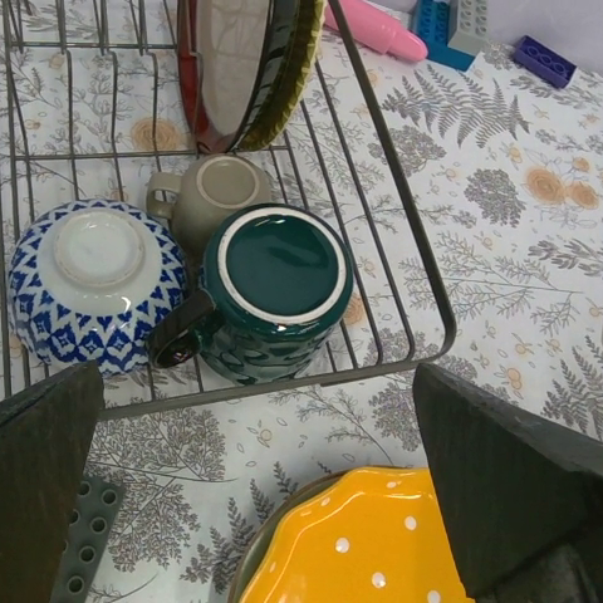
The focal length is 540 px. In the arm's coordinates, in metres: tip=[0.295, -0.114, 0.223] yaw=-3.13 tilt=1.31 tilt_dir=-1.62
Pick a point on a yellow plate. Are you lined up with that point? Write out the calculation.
Yellow plate: at (358, 549)
Spot straight below the gripper: (183, 473)
Gap right in the picture ≈ 0.099 m
Gap up in the picture ≈ -0.044 m
Picture right, in the arm's axes = (cos(yaw), sin(yaw)) = (cos(-3.13), sin(-3.13)) = (-1.000, -0.012)
Picture up, in the arm's axes = (-sin(yaw), cos(yaw)) = (0.012, -1.000)
Move = gap right * picture right + gap up * picture up = 0.099 * (-1.000, -0.012) + (-0.044) * (0.012, -1.000) = (-0.100, 0.043) m
Target = tip + move = (0.295, -0.114) + (-0.100, 0.043) = (0.195, -0.071) m
Distance to move = sqrt((-0.100)^2 + 0.043^2) = 0.109 m
Lined up (within 0.02 m)? 0.109 >= 0.02, so no
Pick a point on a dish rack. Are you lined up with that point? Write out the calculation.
Dish rack: at (111, 43)
Spot straight below the gripper: (183, 473)
Gap right in the picture ≈ -0.085 m
Gap up in the picture ≈ 0.354 m
Picture right, in the arm's axes = (cos(yaw), sin(yaw)) = (cos(-3.13), sin(-3.13)) = (-1.000, -0.012)
Picture up, in the arm's axes = (-sin(yaw), cos(yaw)) = (0.012, -1.000)
Move = gap right * picture right + gap up * picture up = -0.085 * (-1.000, -0.012) + 0.354 * (0.012, -1.000) = (0.089, -0.353) m
Target = tip + move = (0.295, -0.114) + (0.089, -0.353) = (0.384, -0.467) m
Distance to move = sqrt(0.089^2 + (-0.353)^2) = 0.364 m
Lined up (within 0.02 m)? 0.364 >= 0.02, so no
